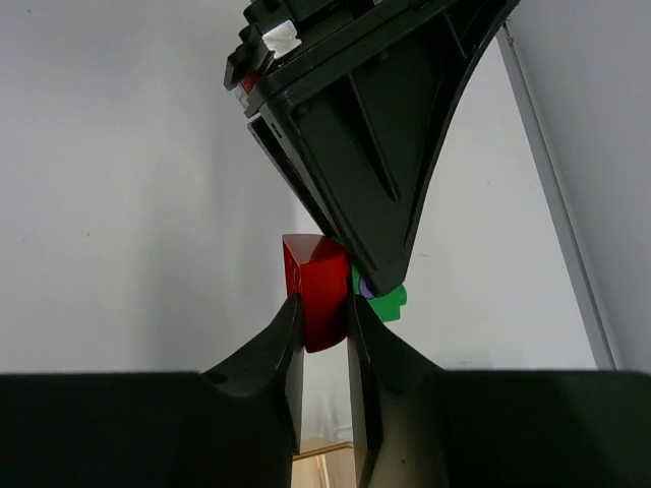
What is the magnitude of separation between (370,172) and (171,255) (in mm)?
229

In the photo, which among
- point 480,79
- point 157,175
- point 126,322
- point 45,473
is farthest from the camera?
point 480,79

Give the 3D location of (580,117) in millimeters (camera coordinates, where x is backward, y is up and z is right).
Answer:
(-489, 163, 305)

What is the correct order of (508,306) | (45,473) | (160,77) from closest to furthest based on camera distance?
1. (45,473)
2. (160,77)
3. (508,306)

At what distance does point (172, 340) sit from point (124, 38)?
0.280 m

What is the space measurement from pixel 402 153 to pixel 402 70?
26mm

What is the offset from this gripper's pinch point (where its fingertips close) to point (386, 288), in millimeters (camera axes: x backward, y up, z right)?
(0, 7, 23)

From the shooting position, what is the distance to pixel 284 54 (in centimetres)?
10.1

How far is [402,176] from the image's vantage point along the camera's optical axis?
13.7 centimetres

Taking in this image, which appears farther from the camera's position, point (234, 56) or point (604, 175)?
point (604, 175)

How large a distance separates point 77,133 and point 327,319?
0.297m

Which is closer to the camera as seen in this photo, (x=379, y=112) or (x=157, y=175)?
(x=379, y=112)

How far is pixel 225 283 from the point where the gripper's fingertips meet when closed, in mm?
188

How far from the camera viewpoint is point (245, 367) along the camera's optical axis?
84 mm

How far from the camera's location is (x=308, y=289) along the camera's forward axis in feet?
0.452

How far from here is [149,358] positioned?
0.929 ft

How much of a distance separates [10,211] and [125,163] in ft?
0.283

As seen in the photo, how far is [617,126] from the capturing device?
0.447m

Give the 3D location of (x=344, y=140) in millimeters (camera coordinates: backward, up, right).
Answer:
(-126, 34, 4)

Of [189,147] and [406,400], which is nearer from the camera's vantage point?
[406,400]

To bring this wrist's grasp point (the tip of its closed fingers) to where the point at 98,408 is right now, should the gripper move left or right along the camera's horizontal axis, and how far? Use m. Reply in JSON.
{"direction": "left", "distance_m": 0.016}

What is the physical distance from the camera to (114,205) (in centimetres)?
31.1

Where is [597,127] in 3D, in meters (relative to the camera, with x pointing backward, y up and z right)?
(-0.470, 0.144, 0.314)

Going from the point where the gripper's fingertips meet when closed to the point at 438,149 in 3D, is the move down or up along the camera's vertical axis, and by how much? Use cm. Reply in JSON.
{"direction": "up", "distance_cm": 5.5}

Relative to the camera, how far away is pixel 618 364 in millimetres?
432

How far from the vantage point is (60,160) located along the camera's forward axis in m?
0.310

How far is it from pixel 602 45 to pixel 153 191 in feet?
1.699
